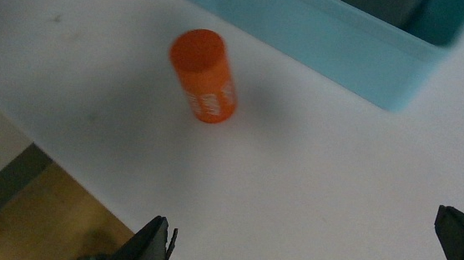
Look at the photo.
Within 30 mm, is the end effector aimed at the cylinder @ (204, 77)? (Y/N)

N

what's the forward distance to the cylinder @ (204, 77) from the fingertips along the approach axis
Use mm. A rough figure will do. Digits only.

173

